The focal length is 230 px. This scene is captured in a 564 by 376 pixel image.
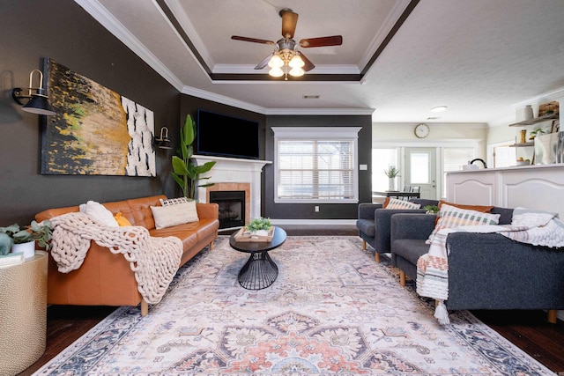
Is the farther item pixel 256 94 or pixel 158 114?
pixel 256 94

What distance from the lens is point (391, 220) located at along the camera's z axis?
7.84ft

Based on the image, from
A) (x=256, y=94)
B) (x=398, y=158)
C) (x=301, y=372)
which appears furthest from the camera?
(x=398, y=158)

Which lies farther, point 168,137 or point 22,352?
point 168,137

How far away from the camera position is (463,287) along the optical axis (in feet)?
5.03

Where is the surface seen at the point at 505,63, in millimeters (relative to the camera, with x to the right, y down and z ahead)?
(3145, -1749, 3250)

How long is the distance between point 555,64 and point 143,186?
6015mm

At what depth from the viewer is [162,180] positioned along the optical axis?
143 inches

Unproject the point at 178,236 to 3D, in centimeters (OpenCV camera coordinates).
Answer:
(-105, 49, 234)

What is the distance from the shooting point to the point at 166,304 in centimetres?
188

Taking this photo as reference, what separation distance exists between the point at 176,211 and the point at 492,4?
3984mm

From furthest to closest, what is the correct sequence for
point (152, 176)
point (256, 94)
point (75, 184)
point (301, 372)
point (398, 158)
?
point (398, 158), point (256, 94), point (152, 176), point (75, 184), point (301, 372)

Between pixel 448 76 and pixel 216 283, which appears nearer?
pixel 216 283

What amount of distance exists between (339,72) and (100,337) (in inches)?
170

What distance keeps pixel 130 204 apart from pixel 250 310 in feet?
6.07

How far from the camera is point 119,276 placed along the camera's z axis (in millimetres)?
1605

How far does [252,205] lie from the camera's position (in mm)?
4973

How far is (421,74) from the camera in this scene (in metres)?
3.57

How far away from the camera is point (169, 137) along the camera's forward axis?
12.4 feet

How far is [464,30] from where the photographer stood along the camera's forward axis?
252 centimetres

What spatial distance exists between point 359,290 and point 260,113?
4.25 metres

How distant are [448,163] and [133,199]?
7.67m

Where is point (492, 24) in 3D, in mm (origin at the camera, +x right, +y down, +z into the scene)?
(2205, -1719, 2422)
